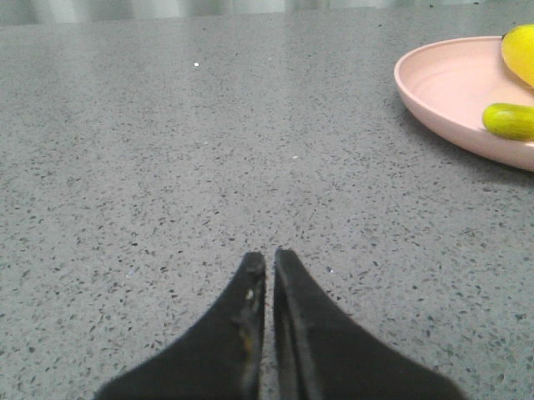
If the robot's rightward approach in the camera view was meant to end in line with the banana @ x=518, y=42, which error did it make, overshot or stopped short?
stopped short
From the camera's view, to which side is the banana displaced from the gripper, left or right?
right
